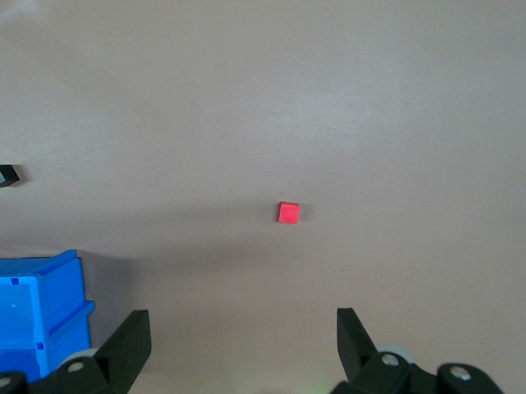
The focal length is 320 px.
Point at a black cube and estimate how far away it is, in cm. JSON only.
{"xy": [6, 176], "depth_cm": 63.2}
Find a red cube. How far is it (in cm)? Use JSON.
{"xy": [288, 213], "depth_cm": 61.1}
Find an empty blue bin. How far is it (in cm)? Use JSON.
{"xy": [41, 304], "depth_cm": 52.5}
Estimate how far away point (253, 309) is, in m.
0.676
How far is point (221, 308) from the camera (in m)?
0.679
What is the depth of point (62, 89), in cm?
62.7
